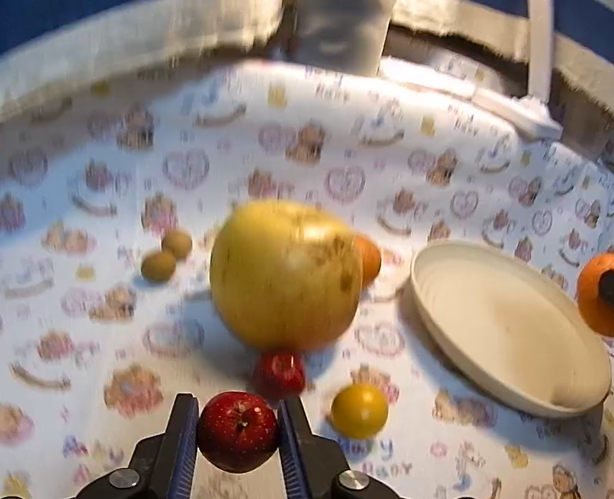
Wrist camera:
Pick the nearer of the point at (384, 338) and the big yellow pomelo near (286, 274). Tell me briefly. The big yellow pomelo near (286, 274), it seems.
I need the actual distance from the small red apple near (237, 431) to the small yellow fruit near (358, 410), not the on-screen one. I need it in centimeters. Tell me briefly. About 8.5 cm, straight-line.
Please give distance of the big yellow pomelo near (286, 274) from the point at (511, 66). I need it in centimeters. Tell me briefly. That's roughly 46.0 cm.
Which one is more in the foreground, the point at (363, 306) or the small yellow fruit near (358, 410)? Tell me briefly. The small yellow fruit near (358, 410), by the look of it.
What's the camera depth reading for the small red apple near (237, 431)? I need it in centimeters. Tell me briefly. Around 9.7 cm.
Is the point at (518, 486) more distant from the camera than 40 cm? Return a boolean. False
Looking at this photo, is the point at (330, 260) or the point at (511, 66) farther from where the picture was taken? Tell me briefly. The point at (511, 66), by depth.
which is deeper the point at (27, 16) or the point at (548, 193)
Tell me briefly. The point at (548, 193) is further away.
